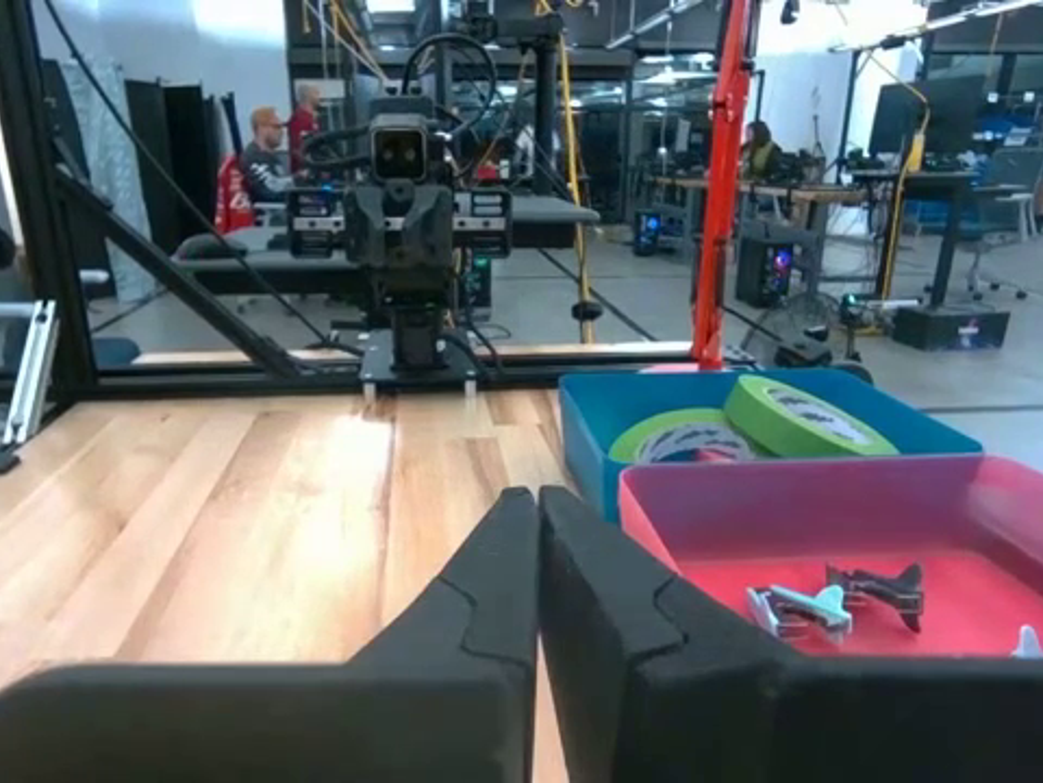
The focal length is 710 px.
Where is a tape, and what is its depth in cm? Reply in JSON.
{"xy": [687, 433], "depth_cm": 54.3}
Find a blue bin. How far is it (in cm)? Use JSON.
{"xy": [611, 401], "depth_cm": 59.6}
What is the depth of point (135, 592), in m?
0.417
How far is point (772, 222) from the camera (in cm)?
505.7
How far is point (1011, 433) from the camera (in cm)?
287.9
